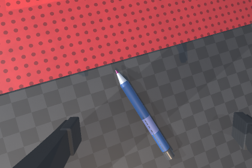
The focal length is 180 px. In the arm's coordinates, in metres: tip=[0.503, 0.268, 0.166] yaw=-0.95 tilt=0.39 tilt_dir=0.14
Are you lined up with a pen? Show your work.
Pen: at (145, 117)
Spot straight below the gripper: (135, 113)
Error right in the image ~ 0.010 m
Error up in the image ~ -0.003 m
Image right, in the arm's axes = (cos(yaw), sin(yaw)) = (cos(-0.95), sin(-0.95)) = (0.582, -0.813)
Image up, in the arm's axes = (-sin(yaw), cos(yaw)) = (0.813, 0.582)
Move = error right * image right + error up * image up = 0.010 * (0.582, -0.813) + (-0.003) * (0.813, 0.582) = (0.003, -0.010) m
New position = tip + move = (0.503, 0.268) + (0.003, -0.010) = (0.506, 0.258) m
Distance to move = sqrt(0.003**2 + (-0.010)**2) = 0.010 m
Lined up (within 0.02 m)? 0.010 < 0.02, so yes
